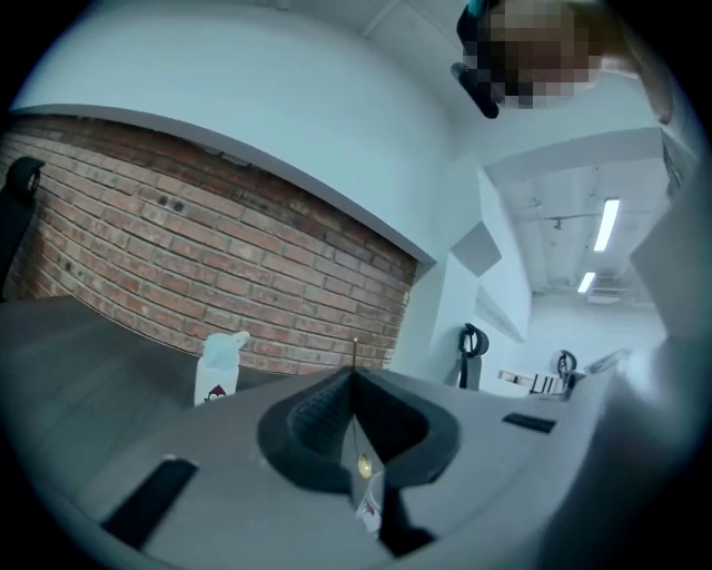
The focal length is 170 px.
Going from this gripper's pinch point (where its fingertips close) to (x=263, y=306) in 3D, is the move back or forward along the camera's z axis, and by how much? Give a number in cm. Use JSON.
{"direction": "forward", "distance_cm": 41.2}

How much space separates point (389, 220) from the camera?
0.617 meters

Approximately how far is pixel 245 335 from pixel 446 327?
0.806 meters

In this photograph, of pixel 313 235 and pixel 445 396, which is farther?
pixel 313 235

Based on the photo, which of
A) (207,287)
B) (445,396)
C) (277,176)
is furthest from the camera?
(277,176)

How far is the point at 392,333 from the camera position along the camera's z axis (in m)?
0.821

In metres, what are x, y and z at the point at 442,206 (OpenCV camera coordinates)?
(0.483, -0.440, 0.821)

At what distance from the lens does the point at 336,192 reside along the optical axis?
0.505 meters

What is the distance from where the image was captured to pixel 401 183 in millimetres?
650

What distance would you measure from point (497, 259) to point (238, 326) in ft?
4.328

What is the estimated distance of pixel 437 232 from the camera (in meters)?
0.791

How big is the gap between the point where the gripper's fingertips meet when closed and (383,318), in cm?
70.0

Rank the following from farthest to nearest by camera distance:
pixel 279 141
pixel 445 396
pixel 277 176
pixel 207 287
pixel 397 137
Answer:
pixel 397 137 > pixel 277 176 > pixel 207 287 > pixel 279 141 > pixel 445 396

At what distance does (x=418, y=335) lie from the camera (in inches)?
29.45

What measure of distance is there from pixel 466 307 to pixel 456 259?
0.926 ft

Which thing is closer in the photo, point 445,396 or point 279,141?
point 445,396

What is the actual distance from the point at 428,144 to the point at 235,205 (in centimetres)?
106.7

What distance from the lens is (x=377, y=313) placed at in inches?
30.38

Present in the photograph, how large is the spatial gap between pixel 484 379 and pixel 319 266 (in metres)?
2.464

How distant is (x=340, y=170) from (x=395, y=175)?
269 millimetres

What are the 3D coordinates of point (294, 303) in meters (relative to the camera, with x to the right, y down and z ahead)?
(-0.217, 0.063, 0.577)

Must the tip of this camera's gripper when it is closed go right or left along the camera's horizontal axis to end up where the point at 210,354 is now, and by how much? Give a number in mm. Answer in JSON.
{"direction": "left", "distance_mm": 266}

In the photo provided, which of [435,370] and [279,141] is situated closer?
[279,141]

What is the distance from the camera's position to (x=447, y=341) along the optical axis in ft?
2.457

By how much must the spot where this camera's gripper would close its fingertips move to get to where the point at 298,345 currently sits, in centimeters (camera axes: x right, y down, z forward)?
(-21.7, 17.0, 47.6)

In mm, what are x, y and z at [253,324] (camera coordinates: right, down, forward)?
(-341, 130, 505)

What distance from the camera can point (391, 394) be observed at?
65mm
